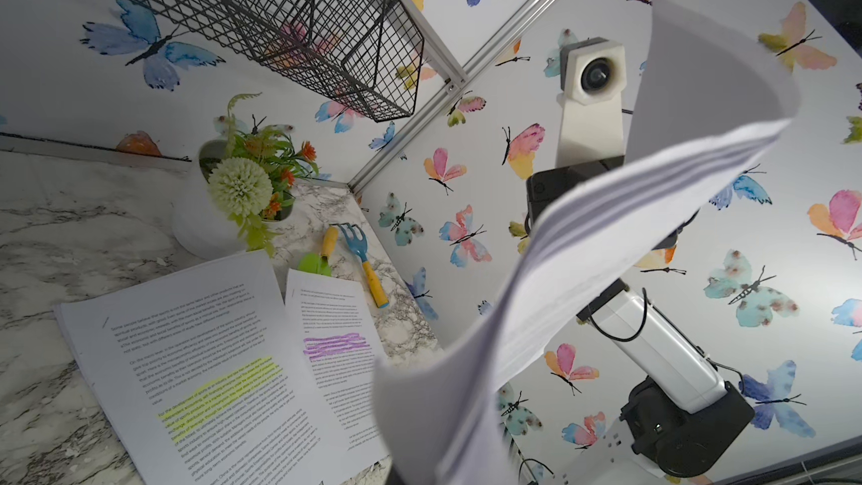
1. Tell me the sideways offset of the sheet located at (193, 366) relative to the end effector.
It comes to 271 millimeters to the left.
2. Compute the distance along the gripper's forward axis from the finger tips to the sheet located at (193, 366).
225 millimeters along the approach axis.
